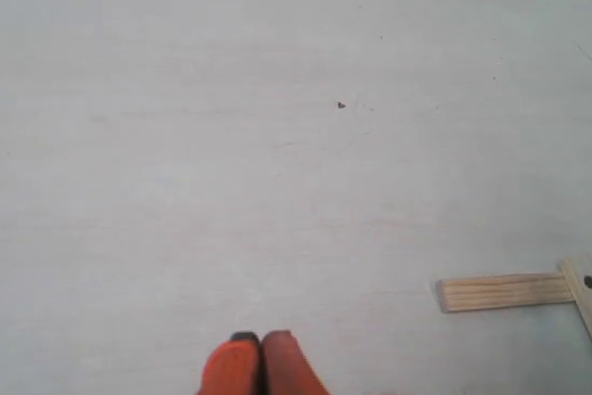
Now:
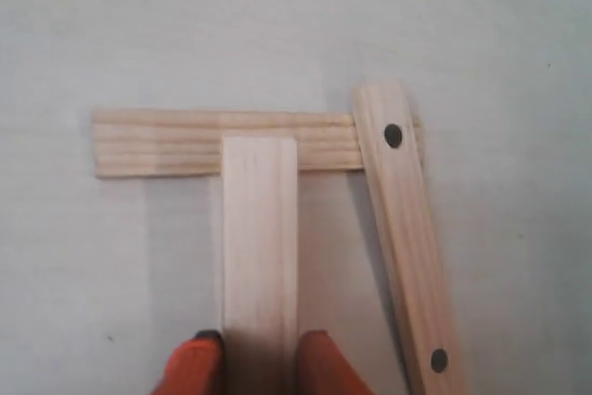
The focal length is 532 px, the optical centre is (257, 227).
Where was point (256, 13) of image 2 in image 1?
[500, 225]
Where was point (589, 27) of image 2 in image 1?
out of view
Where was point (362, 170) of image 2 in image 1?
[575, 301]
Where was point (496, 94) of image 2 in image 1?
out of view
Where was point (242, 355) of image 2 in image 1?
on the gripper
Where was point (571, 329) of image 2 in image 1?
out of view
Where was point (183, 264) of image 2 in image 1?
[494, 354]
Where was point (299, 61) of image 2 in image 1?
[527, 246]
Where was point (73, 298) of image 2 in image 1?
[450, 371]
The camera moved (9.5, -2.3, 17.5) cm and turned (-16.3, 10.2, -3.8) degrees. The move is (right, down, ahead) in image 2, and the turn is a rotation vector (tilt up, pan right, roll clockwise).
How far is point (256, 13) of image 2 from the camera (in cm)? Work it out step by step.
In image 1: (500, 225)
Lens distortion: small
With the camera's turn undone = (500, 225) rotated by (16.3, -10.2, 3.8) degrees = (404, 87)
Parallax in x = 404 - 256 = 148 px
Pixels from centre = 404 - 257 = 147 px
Depth = (focal length * move right - pixels from centre * move ahead) / parallax = (532 * 9.5 - 147 * 17.5) / 148 = (5054 - 2572.5) / 148 = 2481.5 / 148 = 16.8 cm
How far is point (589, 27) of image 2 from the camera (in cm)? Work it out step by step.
In image 1: out of view, so can't triangulate
Depth by eye: about 25.1 cm
